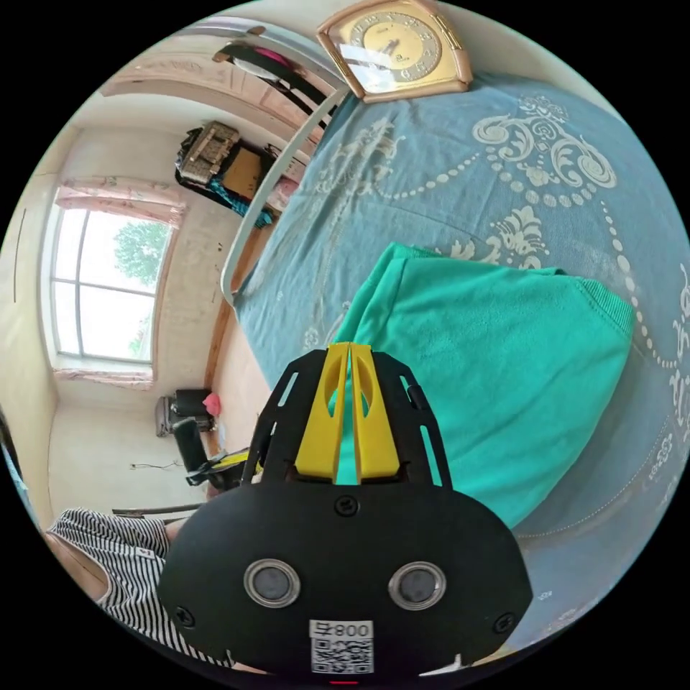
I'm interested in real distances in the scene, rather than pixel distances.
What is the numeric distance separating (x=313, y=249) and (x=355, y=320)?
27.4cm

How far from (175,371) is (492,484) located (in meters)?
4.476

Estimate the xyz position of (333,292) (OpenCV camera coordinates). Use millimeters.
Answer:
(-23, -116, 395)

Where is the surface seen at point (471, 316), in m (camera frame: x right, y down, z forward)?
(0.151, -0.039, 0.210)

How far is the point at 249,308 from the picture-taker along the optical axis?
669mm

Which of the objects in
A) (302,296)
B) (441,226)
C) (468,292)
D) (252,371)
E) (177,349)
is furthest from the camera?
(177,349)

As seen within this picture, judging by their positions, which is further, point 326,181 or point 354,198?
point 326,181

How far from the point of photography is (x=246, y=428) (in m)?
2.392

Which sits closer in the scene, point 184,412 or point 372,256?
point 372,256

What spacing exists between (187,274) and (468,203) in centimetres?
355.6

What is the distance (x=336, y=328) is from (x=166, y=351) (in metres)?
3.997

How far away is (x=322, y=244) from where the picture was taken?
1.453 feet

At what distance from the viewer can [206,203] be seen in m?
1.967

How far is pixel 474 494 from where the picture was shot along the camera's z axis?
167mm

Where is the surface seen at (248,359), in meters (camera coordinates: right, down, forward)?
(-1.246, 0.132, 2.401)

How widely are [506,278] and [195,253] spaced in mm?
3532

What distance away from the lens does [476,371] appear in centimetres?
20.5

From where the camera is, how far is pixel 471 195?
22.3 cm

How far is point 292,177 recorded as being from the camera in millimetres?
1659

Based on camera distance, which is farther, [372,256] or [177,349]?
[177,349]

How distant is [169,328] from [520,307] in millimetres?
4035

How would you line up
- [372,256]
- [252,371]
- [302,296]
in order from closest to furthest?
[372,256], [302,296], [252,371]

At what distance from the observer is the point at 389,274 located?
0.248 meters
